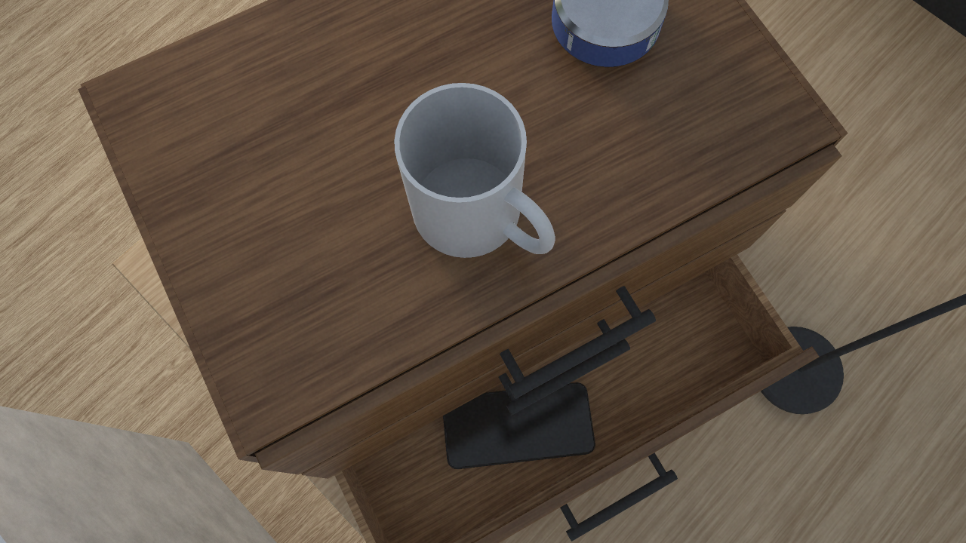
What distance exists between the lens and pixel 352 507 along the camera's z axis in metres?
0.715

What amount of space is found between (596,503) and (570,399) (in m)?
0.173

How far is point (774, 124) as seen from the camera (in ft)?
1.825

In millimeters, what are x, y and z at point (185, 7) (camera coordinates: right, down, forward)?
(-827, -735, 2065)

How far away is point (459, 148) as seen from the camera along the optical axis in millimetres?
531

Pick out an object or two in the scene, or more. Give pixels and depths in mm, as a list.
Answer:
- mug (465, 162): 545 mm

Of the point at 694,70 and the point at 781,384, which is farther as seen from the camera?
the point at 781,384

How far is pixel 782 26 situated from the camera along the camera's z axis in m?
1.099

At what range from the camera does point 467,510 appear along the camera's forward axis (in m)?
0.789

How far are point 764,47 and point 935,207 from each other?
0.597 metres

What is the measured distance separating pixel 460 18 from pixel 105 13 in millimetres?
1873

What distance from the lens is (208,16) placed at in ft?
6.741

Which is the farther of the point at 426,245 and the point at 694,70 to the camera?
the point at 694,70

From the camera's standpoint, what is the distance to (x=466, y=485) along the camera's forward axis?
2.615 ft

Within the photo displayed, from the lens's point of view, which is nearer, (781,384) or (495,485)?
(495,485)

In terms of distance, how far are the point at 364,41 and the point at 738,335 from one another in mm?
527

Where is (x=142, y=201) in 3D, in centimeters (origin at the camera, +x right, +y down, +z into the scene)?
(-24.9, -5.1, 54.4)

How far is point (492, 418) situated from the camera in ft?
2.656
